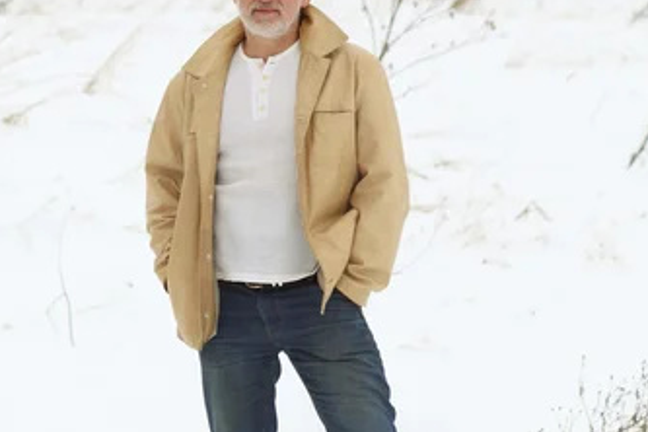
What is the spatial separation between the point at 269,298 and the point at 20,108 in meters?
9.06

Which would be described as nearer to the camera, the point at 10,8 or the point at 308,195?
the point at 308,195

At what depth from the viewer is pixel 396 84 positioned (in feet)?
54.5

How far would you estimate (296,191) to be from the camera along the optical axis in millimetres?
6084

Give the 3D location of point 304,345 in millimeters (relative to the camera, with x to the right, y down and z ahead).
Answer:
(-43, 284, 6138)

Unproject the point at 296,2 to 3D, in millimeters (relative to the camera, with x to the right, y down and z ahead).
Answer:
(-59, -460, 6055)

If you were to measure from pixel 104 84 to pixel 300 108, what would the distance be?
1003cm

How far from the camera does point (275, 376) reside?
6.46 metres

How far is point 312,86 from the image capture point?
19.6ft

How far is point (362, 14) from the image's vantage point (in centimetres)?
1960

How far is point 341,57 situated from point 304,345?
64cm

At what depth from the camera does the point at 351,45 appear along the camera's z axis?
20.3ft

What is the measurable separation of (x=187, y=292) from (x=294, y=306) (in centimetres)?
24

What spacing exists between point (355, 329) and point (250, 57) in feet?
2.15

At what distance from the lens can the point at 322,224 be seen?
6.01 m

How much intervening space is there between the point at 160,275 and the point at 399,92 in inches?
384

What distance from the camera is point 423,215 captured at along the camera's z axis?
13.6 m

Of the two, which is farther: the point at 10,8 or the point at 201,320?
the point at 10,8

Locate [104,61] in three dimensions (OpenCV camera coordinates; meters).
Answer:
(-1.31, -0.92, 16.69)

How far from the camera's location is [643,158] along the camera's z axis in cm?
1459
